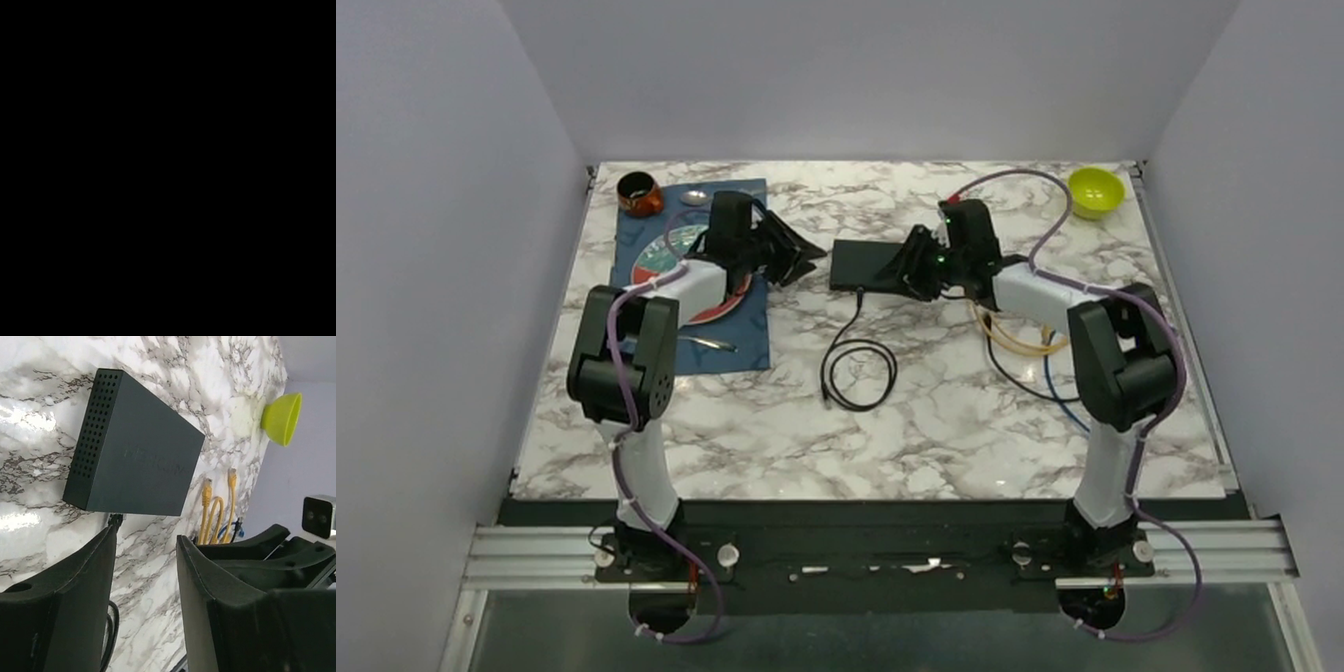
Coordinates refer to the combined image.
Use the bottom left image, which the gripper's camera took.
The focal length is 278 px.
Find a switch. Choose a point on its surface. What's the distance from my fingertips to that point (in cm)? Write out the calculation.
Where the fingertips would meet: pixel (145, 540), depth ≈ 14.9 cm
Switch: pixel (135, 456), depth ≈ 22.2 cm
Forward = object depth - fingertip depth = 22.2 - 14.9 = 7.3 cm
Right of the fingertips ≈ -1.1 cm
Down from the fingertips ≈ -5.8 cm
Distance = sqrt(forward^2 + right^2 + down^2) = sqrt(7.3^2 + (-1.1)^2 + (-5.8)^2) = 9.4 cm
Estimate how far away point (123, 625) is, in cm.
34.8
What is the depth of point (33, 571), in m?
0.203
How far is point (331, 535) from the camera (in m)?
0.273
